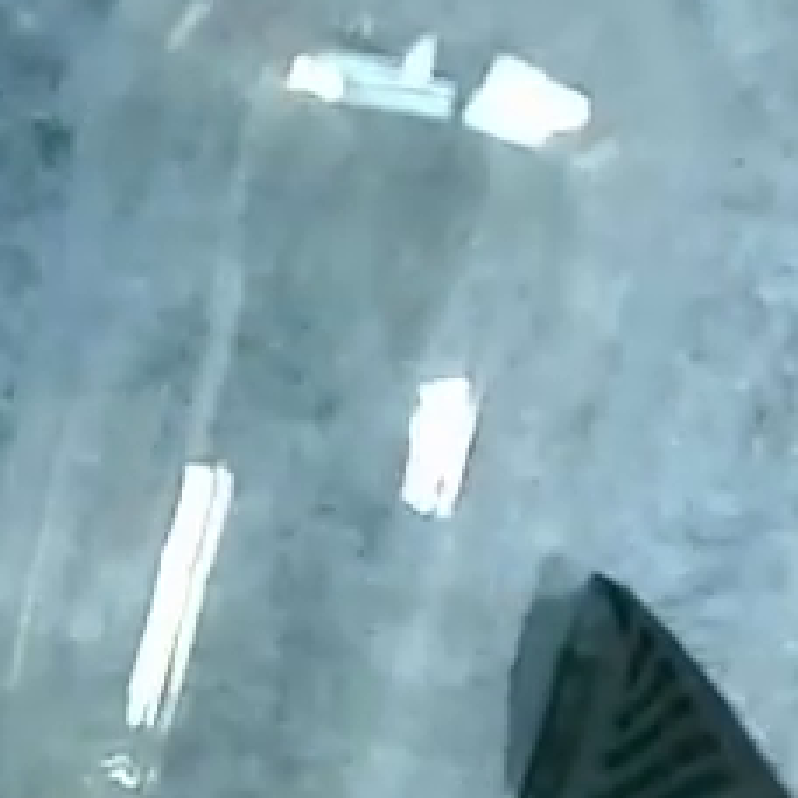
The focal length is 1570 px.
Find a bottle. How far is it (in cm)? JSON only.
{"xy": [390, 106], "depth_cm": 11.7}
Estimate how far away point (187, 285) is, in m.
0.120
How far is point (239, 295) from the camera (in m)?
0.121
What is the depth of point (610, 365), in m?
0.131
